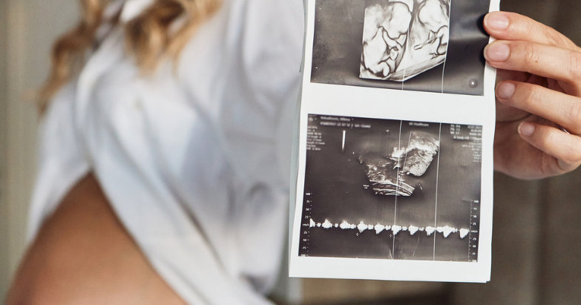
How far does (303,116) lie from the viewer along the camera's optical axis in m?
0.35

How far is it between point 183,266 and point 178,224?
54mm

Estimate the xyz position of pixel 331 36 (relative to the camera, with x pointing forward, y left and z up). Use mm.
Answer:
(361, -25, 73)

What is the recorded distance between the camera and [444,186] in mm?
385

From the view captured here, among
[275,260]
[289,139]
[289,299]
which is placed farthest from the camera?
[289,299]

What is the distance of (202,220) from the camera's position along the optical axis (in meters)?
0.68

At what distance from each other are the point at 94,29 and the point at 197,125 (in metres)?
0.38

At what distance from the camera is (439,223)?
39cm

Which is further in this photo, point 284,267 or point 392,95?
point 284,267

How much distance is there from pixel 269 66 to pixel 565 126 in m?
0.28

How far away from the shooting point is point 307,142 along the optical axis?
36 centimetres

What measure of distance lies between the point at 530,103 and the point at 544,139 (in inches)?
1.1

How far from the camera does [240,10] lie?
0.65 meters

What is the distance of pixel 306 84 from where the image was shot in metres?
0.35

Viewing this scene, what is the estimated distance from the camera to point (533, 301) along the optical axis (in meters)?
1.25

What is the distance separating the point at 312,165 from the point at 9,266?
2063mm

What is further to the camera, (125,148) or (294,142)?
(125,148)

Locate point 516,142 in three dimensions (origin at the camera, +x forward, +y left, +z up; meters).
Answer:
(0.46, -0.18, 0.01)

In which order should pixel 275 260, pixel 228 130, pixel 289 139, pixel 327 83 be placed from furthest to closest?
pixel 275 260, pixel 228 130, pixel 289 139, pixel 327 83

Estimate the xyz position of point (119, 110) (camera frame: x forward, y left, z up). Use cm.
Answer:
(68, 21, 5)

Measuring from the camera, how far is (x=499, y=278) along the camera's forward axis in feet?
4.28

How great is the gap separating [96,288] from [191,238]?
12 cm

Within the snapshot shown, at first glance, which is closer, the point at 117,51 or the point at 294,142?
the point at 294,142
